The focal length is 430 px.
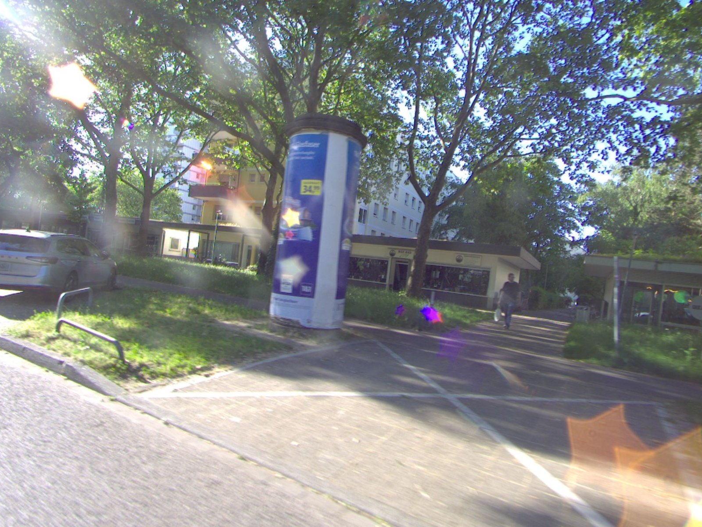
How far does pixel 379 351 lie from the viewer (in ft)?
25.0

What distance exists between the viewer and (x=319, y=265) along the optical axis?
26.4ft

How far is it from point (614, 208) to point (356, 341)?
43.4 meters

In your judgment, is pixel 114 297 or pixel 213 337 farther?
pixel 114 297

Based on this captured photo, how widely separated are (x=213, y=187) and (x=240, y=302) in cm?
2777

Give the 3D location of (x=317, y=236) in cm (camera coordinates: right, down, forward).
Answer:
(-62, -47, 802)

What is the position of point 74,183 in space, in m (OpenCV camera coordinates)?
(-21.41, -5.96, 33.30)

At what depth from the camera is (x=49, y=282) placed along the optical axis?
873 centimetres

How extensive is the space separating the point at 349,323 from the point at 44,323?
6179mm

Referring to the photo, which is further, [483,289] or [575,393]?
[483,289]

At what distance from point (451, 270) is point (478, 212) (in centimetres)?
770

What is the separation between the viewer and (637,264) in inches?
842

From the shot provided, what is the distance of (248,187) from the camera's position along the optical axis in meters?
38.6

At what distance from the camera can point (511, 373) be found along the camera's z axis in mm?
7174

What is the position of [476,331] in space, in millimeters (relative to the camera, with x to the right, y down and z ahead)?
(3626, 1898, 12543)

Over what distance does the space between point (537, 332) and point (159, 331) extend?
12.2m

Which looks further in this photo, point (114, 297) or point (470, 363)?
point (114, 297)

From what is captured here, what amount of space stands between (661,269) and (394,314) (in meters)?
16.4

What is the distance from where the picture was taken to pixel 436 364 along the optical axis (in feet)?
23.4

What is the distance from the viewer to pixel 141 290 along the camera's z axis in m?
12.4

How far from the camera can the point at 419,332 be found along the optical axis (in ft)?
34.3

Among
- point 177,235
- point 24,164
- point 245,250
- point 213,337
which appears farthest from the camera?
point 177,235

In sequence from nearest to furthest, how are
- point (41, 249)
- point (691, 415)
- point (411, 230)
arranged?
point (691, 415), point (41, 249), point (411, 230)
